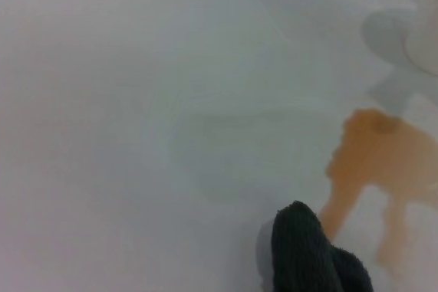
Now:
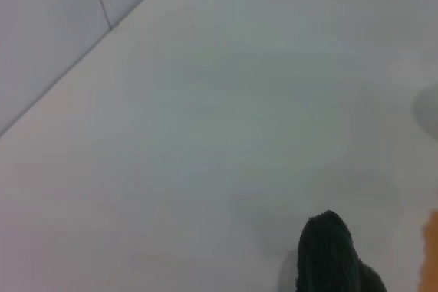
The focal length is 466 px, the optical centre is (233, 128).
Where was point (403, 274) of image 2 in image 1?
[319, 153]
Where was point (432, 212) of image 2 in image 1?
[355, 110]
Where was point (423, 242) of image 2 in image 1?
[342, 131]
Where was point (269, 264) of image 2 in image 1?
[202, 128]
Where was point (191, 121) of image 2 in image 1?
out of view
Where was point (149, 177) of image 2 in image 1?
[100, 39]
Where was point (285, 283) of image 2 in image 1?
[213, 144]
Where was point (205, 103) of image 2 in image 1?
out of view
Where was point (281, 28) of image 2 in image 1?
out of view
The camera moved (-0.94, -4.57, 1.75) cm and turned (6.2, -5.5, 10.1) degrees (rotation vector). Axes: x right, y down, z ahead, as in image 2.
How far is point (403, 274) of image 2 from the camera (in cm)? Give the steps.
Match in image 1: (319, 153)
Lens distortion: small
Without the rotation = (319, 153) rotated by (-6.2, 5.5, -10.1) degrees = (375, 185)
Parallax in y = 185 - 274 = -89 px
Pixels from centre = 185 - 128 = 57 px
Depth = (focal length * move down - pixels from centre * move ahead) / parallax = (466 * (-4.57) - 57 * 1.75) / (-89) = (-2129.62 - 99.75) / (-89) = -2229.37 / (-89) = 25.0 cm
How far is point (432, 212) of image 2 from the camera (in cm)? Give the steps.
Match in image 1: (355, 110)
Lens distortion: small
Without the rotation = (355, 110) rotated by (-6.2, 5.5, -10.1) degrees = (403, 135)
Parallax in y = 135 - 212 = -77 px
Pixels from centre = 135 - 128 = 7 px
Depth = (focal length * move down - pixels from centre * move ahead) / parallax = (466 * (-4.57) - 7 * 1.75) / (-77) = (-2129.62 - 12.25) / (-77) = -2141.87 / (-77) = 27.8 cm
